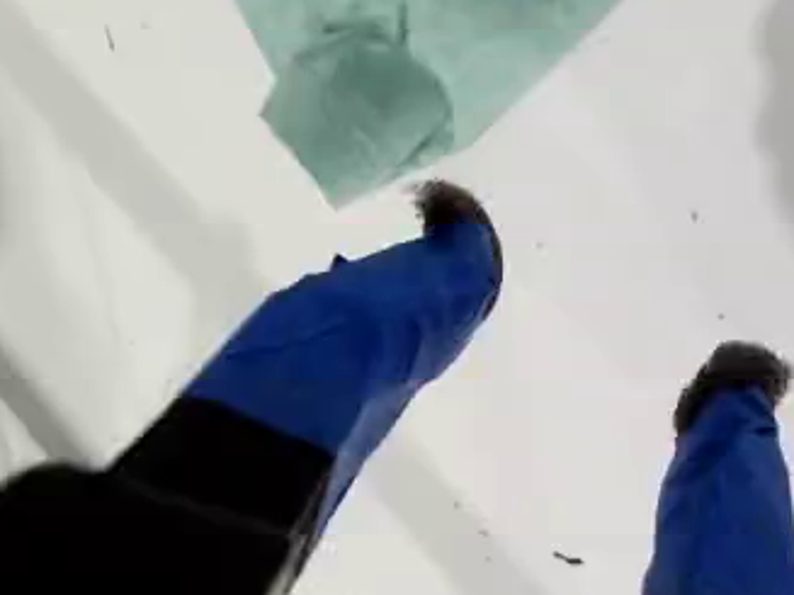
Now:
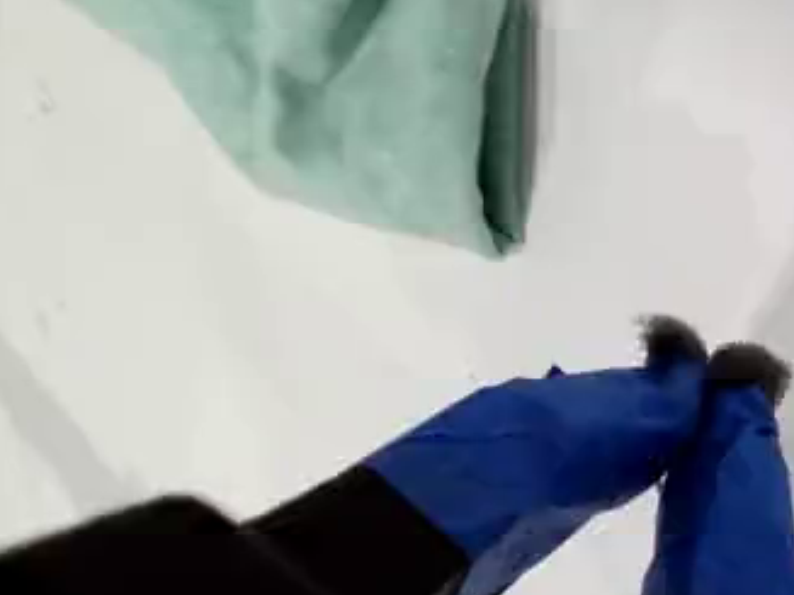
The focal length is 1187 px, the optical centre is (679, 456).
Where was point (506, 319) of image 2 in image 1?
[723, 105]
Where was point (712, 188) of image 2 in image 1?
out of view
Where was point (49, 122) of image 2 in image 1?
out of view
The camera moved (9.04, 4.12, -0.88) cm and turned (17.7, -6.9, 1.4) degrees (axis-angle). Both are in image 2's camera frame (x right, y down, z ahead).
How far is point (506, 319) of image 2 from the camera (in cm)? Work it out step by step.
Same point in image 1: (723, 105)
Lens distortion: small
With the camera's turn undone = (723, 105) rotated by (-17.7, 6.9, -1.4) degrees = (860, 477)
Parallax in x = 860 - 506 = 354 px
Pixels from centre = 860 - 679 = 181 px
Depth = (focal length * move right - pixels from centre * move ahead) / parallax = (1187 * 9.04 - 181 * (-0.88)) / 354 = (10730.48 - (-159.28)) / 354 = 10889.76 / 354 = 30.8 cm
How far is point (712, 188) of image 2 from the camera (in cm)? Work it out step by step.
Same point in image 1: out of view, so can't triangulate
Estimated depth ≈ 26.2 cm
